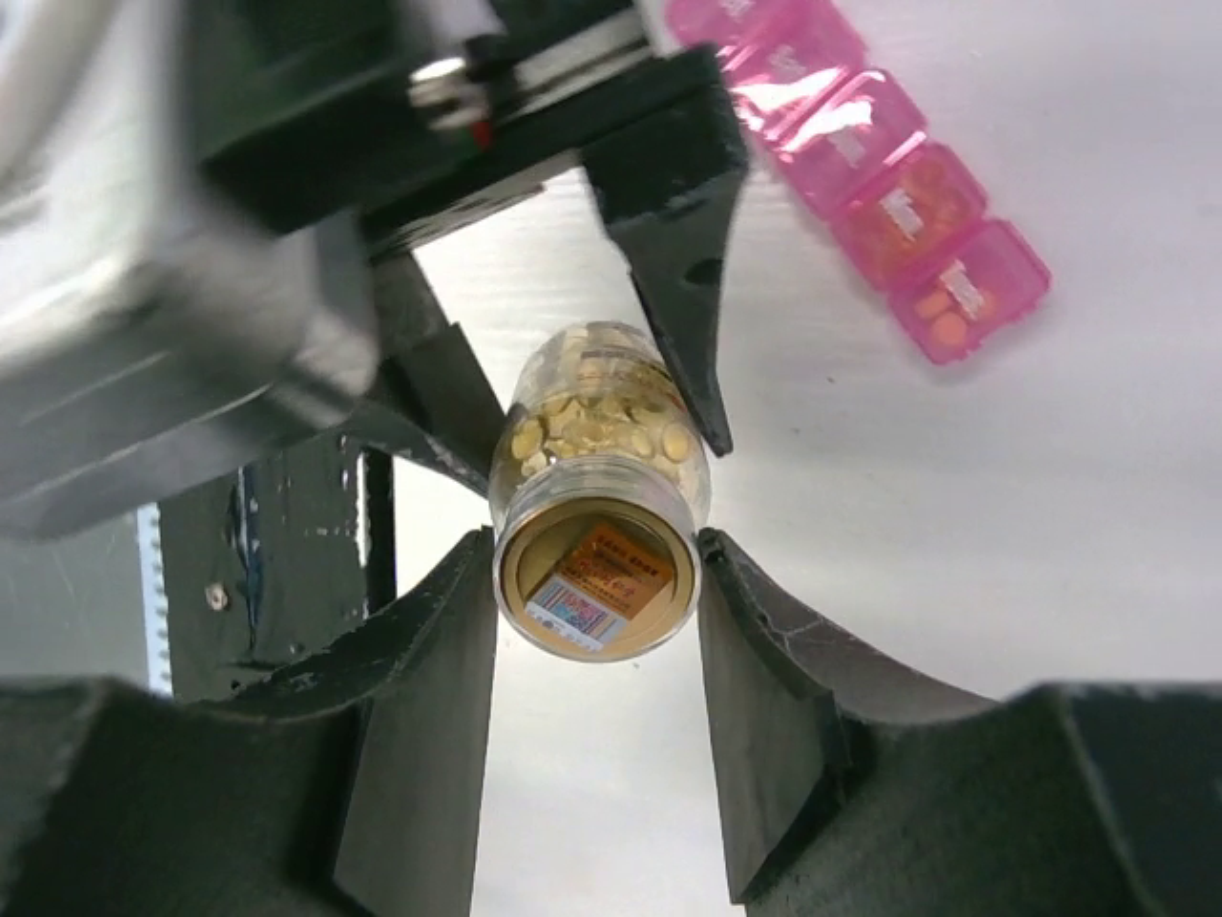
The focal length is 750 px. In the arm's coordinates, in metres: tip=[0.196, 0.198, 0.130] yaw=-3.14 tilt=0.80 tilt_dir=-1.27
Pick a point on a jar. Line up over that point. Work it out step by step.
Jar: at (600, 488)
Where the gripper would land: (601, 545)
Gap right in the image ~ 0.004 m
Gap up in the image ~ 0.014 m
Image right, in the arm's axes = (cos(yaw), sin(yaw)) = (cos(-3.14), sin(-3.14)) = (-1.000, -0.002)
Image up, in the arm's axes = (-sin(yaw), cos(yaw)) = (0.002, -1.000)
Move = gap right * image right + gap up * image up = 0.004 * (-1.000, -0.002) + 0.014 * (0.002, -1.000) = (-0.004, -0.014) m
New position = tip + move = (0.196, 0.198) + (-0.004, -0.014) = (0.192, 0.184) m
Distance to move = sqrt((-0.004)**2 + (-0.014)**2) = 0.015 m
Lined up already (within 0.02 m)? 0.015 < 0.02, so yes
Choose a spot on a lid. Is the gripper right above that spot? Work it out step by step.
Lid: at (589, 585)
Where the gripper would land: (601, 545)
Gap right in the image ~ 0.001 m
Gap up in the image ~ -0.004 m
Image right, in the arm's axes = (cos(yaw), sin(yaw)) = (cos(-3.14), sin(-3.14)) = (-1.000, -0.002)
Image up, in the arm's axes = (-sin(yaw), cos(yaw)) = (0.002, -1.000)
Move = gap right * image right + gap up * image up = 0.001 * (-1.000, -0.002) + (-0.004) * (0.002, -1.000) = (-0.001, 0.004) m
New position = tip + move = (0.196, 0.198) + (-0.001, 0.004) = (0.195, 0.202) m
Distance to move = sqrt((-0.001)**2 + 0.004**2) = 0.004 m
Lined up (within 0.02 m)? 0.004 < 0.02, so yes
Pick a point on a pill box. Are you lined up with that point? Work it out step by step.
Pill box: at (900, 190)
Where the gripper would land: (601, 545)
Gap right in the image ~ 0.060 m
Gap up in the image ~ 0.087 m
Image right, in the arm's axes = (cos(yaw), sin(yaw)) = (cos(-3.14), sin(-3.14)) = (-1.000, -0.002)
Image up, in the arm's axes = (-sin(yaw), cos(yaw)) = (0.002, -1.000)
Move = gap right * image right + gap up * image up = 0.060 * (-1.000, -0.002) + 0.087 * (0.002, -1.000) = (-0.060, -0.087) m
New position = tip + move = (0.196, 0.198) + (-0.060, -0.087) = (0.136, 0.111) m
Distance to move = sqrt((-0.060)**2 + (-0.087)**2) = 0.106 m
Lined up (within 0.02 m)? 0.106 >= 0.02, so no
